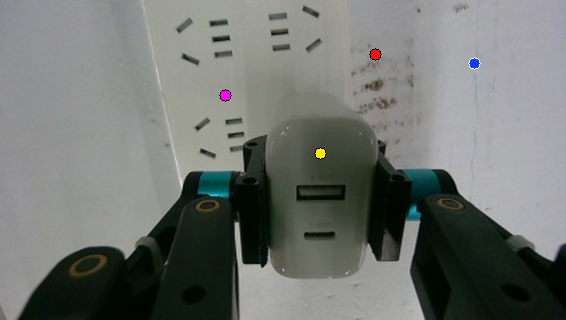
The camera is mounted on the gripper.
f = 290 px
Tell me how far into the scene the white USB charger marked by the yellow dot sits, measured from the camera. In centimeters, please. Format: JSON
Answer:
{"value_cm": 8.4}
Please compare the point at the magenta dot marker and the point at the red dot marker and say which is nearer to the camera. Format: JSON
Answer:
{"value": "point at the magenta dot marker"}
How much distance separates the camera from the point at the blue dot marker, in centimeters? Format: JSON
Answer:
{"value_cm": 16.1}
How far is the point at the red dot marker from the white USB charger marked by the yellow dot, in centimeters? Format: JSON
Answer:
{"value_cm": 9.9}
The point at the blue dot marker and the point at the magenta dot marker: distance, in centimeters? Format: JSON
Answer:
{"value_cm": 13.9}
